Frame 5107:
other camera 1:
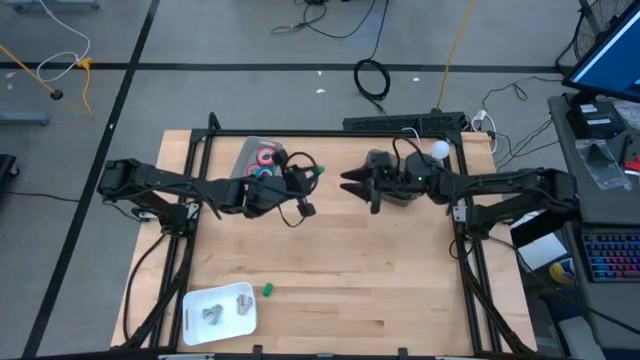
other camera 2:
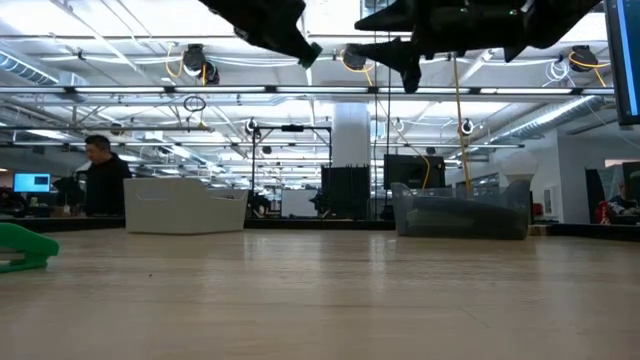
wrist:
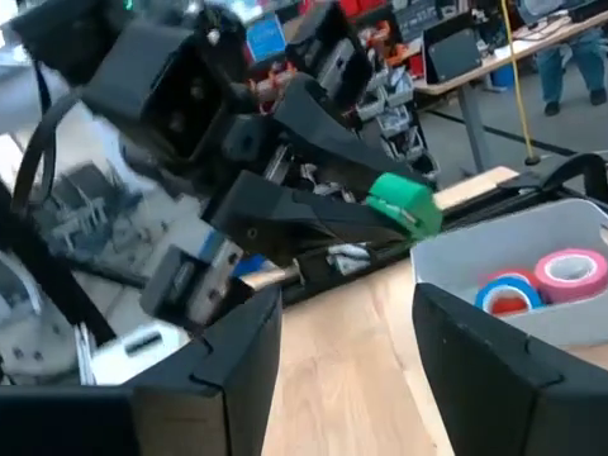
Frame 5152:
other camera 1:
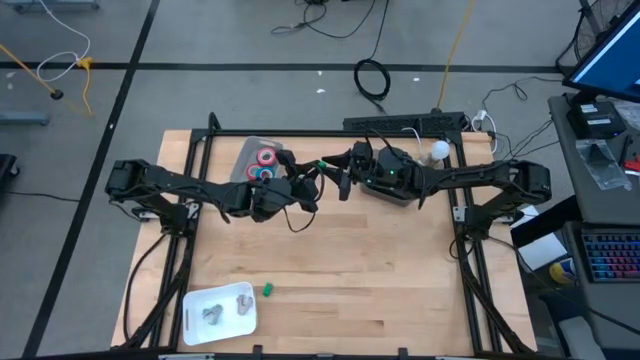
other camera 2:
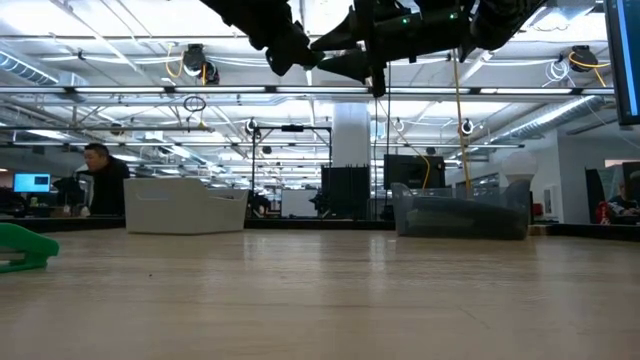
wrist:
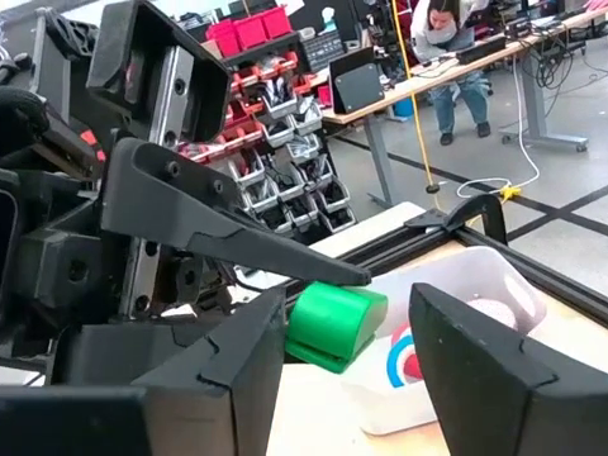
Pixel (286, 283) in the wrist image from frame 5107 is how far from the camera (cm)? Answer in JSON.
{"answer_cm": 68.1}
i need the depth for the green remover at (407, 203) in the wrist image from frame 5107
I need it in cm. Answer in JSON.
{"answer_cm": 15.3}
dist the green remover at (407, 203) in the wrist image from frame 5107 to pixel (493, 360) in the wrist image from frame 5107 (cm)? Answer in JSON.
{"answer_cm": 9.2}
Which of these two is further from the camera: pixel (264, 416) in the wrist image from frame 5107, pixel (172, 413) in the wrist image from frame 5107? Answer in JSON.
{"answer": "pixel (264, 416) in the wrist image from frame 5107"}
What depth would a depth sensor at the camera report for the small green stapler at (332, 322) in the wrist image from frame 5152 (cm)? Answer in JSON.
{"answer_cm": 10.0}
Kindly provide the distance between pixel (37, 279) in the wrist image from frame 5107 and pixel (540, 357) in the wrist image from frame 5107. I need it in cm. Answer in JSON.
{"answer_cm": 67.7}
